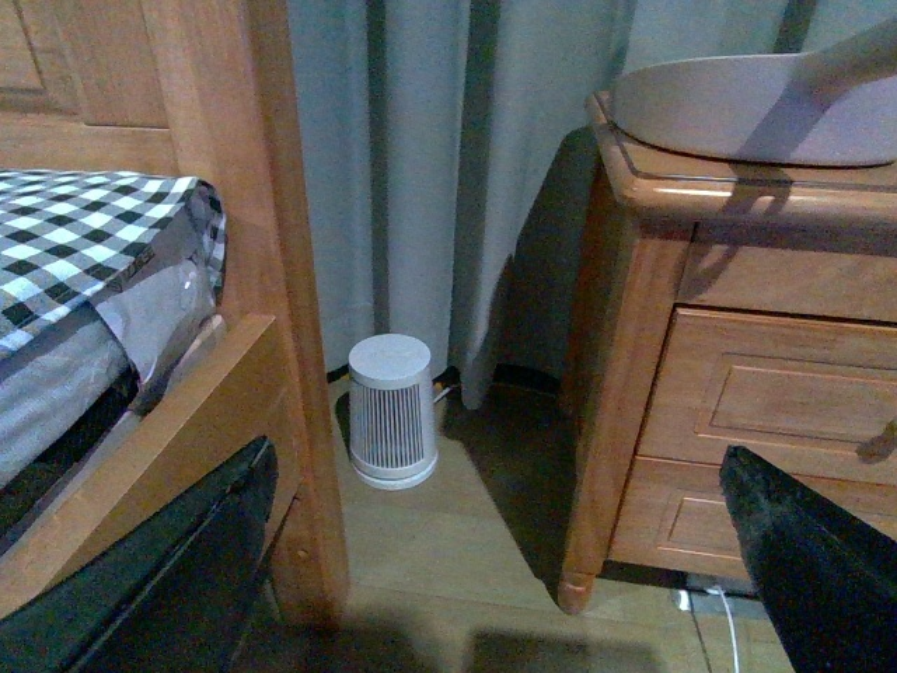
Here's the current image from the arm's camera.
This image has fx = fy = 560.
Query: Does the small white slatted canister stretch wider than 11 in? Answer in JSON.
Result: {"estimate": false}
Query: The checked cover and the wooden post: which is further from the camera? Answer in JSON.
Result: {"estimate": "wooden post"}
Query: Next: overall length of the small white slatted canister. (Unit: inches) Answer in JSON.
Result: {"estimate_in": 8.8}
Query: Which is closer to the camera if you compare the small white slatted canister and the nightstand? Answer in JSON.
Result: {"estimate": "nightstand"}
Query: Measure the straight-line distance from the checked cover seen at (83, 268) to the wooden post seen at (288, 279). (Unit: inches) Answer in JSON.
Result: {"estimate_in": 6.0}
